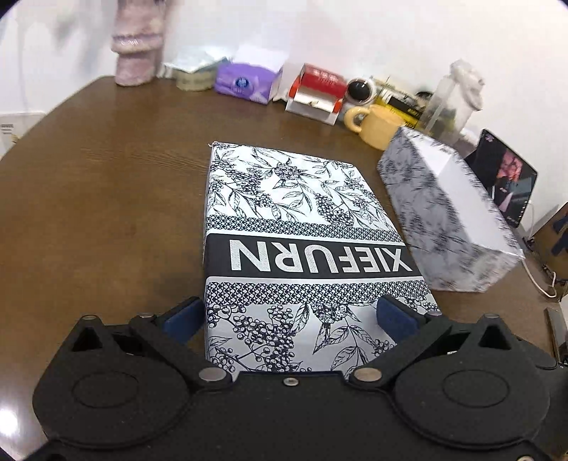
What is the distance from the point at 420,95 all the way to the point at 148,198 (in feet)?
2.319

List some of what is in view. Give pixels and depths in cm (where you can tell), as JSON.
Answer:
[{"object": "long box lid", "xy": [295, 220], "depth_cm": 18.7}, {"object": "screen", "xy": [504, 181], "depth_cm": 54.1}, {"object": "yellow mug", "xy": [376, 124], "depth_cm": 53.7}, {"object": "brown table", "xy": [107, 199], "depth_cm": 28.0}, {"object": "purple tissue pack", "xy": [245, 82], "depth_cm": 51.9}, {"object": "clear jar", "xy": [451, 99]}]

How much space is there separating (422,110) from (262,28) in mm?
455

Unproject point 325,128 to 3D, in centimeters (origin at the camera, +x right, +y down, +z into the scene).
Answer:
(7.3, -23.7, 55.8)

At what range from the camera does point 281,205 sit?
19.5 centimetres

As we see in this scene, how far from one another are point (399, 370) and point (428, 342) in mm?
18

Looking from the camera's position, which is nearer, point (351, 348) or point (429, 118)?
point (351, 348)

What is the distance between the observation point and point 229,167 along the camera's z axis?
213mm

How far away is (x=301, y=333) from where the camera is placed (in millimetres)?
132

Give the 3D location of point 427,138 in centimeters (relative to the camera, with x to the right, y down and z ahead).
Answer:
(27.0, -19.0, 45.6)

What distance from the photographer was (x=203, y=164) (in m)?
0.370

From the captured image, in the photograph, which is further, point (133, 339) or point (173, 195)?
point (173, 195)

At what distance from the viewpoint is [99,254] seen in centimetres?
23.3

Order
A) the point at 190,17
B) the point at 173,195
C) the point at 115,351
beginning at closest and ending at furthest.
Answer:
the point at 115,351
the point at 173,195
the point at 190,17

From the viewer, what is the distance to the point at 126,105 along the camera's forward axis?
0.429 metres

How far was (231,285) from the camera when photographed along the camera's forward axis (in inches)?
5.47

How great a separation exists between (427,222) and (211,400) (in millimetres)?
362

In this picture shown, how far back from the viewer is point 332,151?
0.498 m
